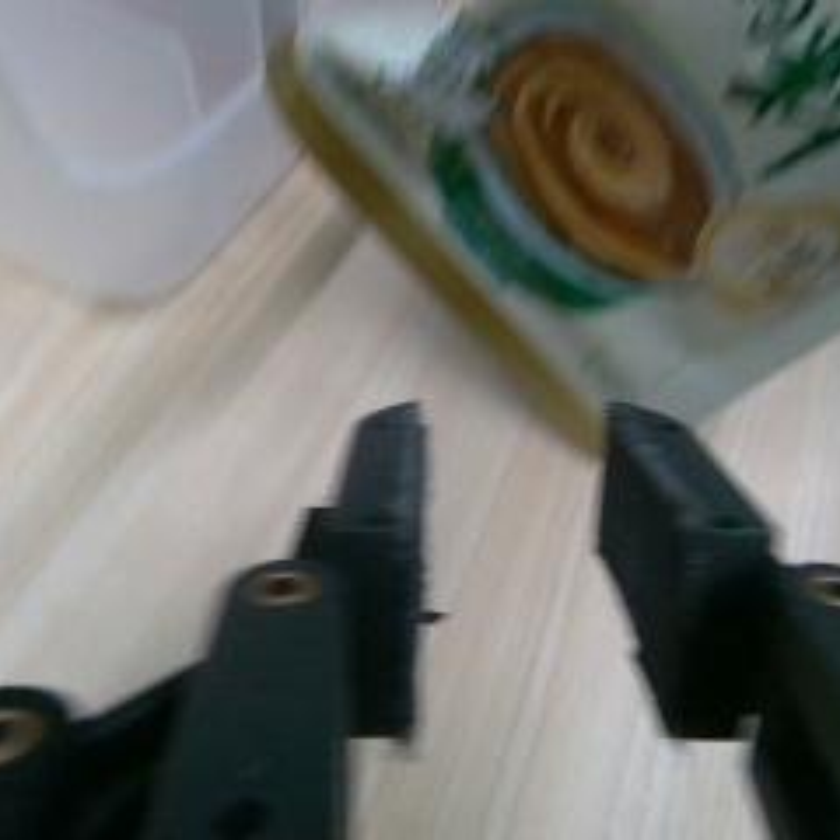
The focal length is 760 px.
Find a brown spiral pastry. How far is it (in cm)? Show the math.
Pixel: (593, 155)
Edges: (522, 47), (674, 274)
Size in the image = sqrt((674 - 522)^2 + (274 - 47)^2) = 273 px
Physical size ≈ 5.5 cm
Depth = focal length * physical size / size in the image = 760 * 5.5 / 273 = 15.3 cm
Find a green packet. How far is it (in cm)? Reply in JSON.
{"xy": [666, 180], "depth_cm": 14.8}
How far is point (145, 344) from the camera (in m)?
0.192
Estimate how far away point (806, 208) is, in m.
0.142
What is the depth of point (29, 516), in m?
0.164
